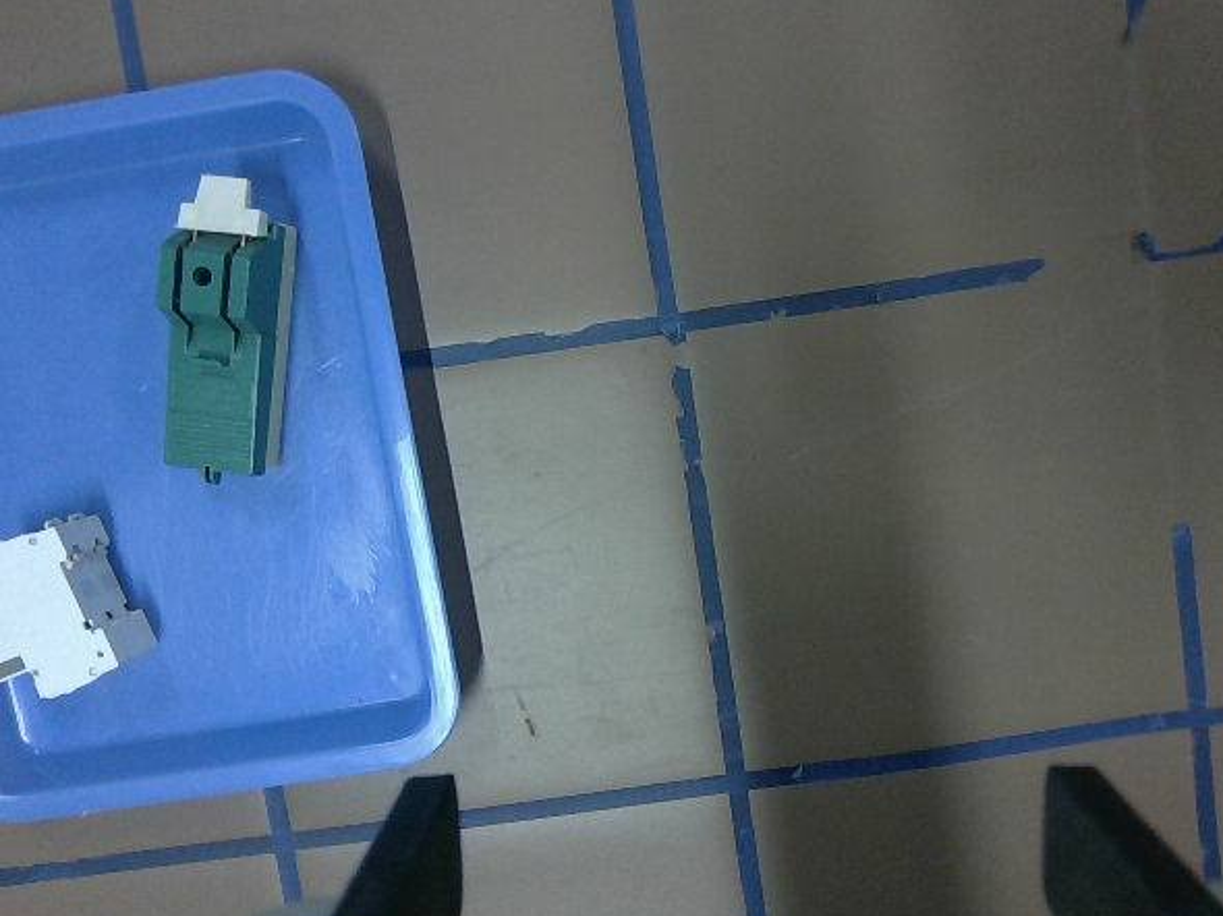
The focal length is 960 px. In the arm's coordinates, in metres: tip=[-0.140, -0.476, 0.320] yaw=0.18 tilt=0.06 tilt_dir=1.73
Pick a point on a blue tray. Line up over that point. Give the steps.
Blue tray: pixel (301, 666)
Spot straight below the gripper: (698, 525)
Error right in the picture: about -0.205 m
Error up in the picture: about -0.069 m
Picture right, in the arm's axes = (cos(yaw), sin(yaw)) = (cos(0.18), sin(0.18)) = (0.984, 0.179)
Picture up, in the arm's axes = (-sin(yaw), cos(yaw)) = (-0.179, 0.984)
Move = error right * picture right + error up * picture up = -0.205 * (0.984, 0.179) + (-0.069) * (-0.179, 0.984) = (-0.189, -0.105) m
Target = tip + move = (-0.140, -0.476) + (-0.189, -0.105) = (-0.329, -0.581) m
Distance to move = sqrt((-0.189)^2 + (-0.105)^2) = 0.216 m
Lined up before the move (within 0.02 m)? 0.216 >= 0.02, so no
